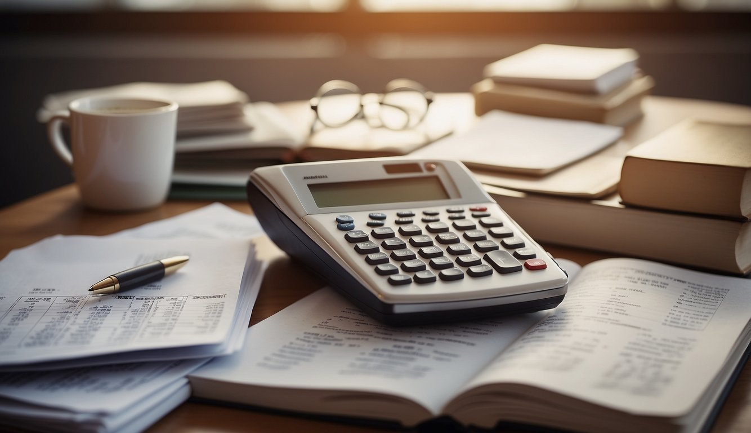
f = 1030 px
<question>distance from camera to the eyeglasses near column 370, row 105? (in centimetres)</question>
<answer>That's 106.9 centimetres.</answer>
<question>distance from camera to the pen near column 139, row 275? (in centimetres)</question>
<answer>That's 65.5 centimetres.</answer>
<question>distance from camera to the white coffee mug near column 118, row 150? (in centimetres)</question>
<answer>That's 81.8 centimetres.</answer>
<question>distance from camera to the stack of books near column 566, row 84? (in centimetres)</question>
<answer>That's 102.4 centimetres.</answer>
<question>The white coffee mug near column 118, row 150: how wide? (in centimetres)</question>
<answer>Close to 10.6 centimetres.</answer>
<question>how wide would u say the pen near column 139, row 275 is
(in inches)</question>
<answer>About 0.5 inches across.</answer>
